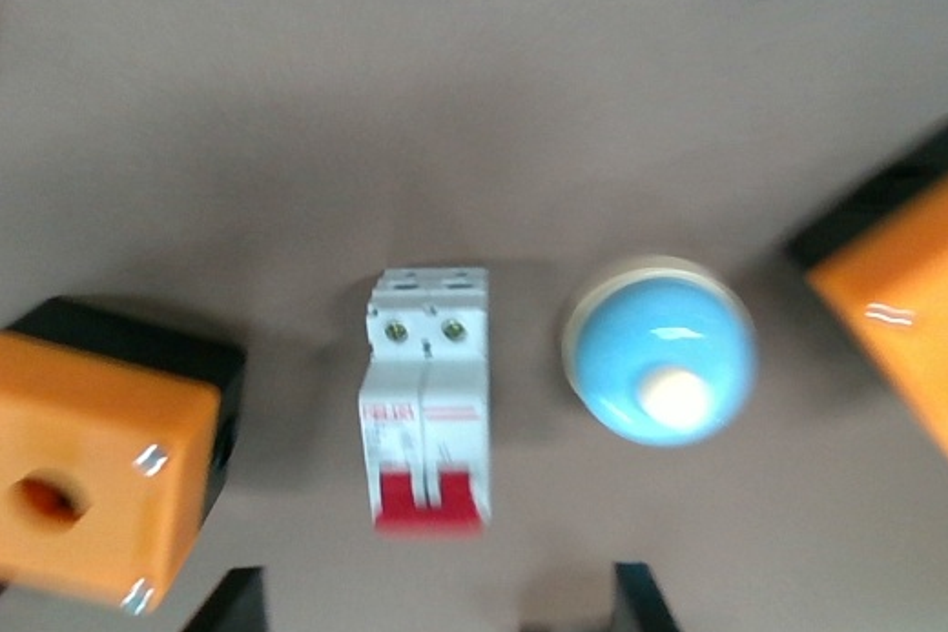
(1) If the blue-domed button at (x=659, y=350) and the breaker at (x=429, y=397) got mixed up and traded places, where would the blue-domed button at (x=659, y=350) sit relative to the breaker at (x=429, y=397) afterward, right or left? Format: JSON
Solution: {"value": "left"}
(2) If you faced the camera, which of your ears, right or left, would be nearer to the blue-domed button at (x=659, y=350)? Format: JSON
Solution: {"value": "left"}
